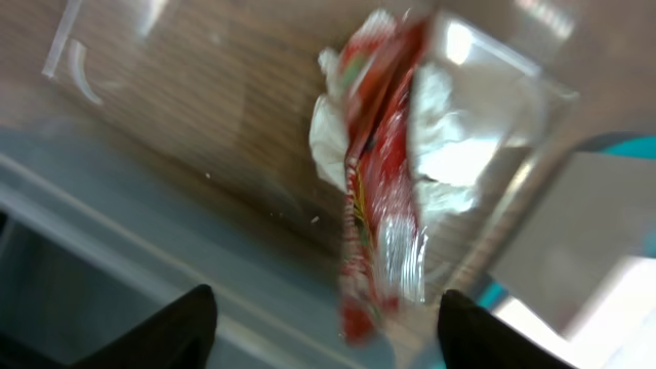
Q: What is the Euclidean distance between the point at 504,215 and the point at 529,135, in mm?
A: My estimate is 51 millimetres.
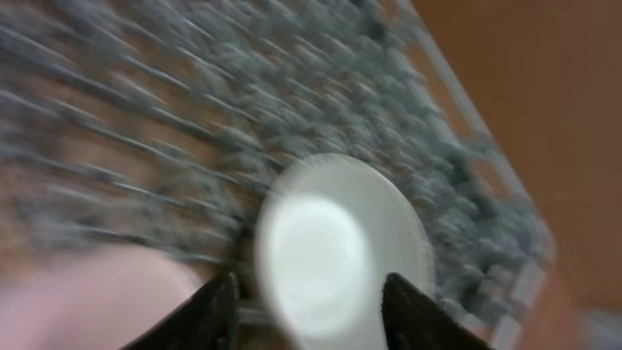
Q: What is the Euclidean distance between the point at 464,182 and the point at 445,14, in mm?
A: My estimate is 356 millimetres.
